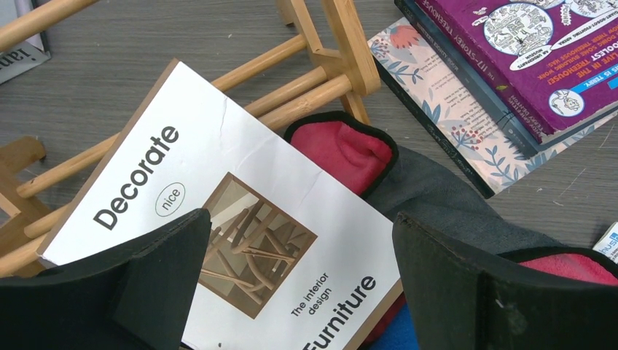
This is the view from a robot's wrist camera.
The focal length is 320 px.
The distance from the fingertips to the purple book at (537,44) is 10 inches.
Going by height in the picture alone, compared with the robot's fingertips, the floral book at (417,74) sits higher.
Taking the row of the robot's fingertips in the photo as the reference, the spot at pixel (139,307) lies below it.
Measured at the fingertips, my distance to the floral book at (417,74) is 9 inches.
